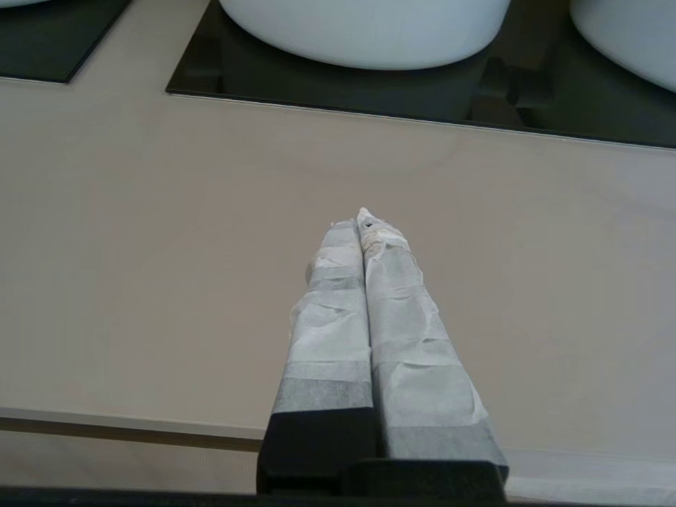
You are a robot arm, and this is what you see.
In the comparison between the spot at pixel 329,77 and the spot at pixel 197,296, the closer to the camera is the spot at pixel 197,296.
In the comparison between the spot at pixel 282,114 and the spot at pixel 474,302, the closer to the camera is the spot at pixel 474,302.
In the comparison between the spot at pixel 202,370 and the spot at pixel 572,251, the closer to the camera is the spot at pixel 202,370.
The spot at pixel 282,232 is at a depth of 28.1 cm.
